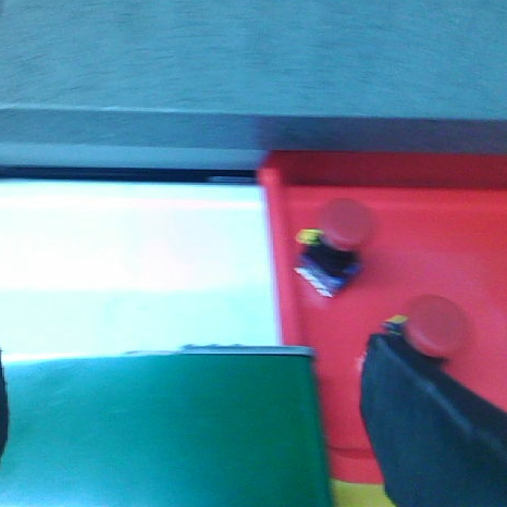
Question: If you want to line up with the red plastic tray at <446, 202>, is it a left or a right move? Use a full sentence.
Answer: To grasp the red plastic tray at <446, 202>, the jaws have to slide right.

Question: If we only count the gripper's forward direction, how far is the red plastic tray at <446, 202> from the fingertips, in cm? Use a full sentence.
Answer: Measured along the approach axis, the fingertips are short of the red plastic tray at <446, 202> by 33.8 cm.

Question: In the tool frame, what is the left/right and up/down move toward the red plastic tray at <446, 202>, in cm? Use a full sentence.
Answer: The sideways and vertical offset from the gripper's axis to the red plastic tray at <446, 202> is 21.7 cm to the right and 6.4 cm down.

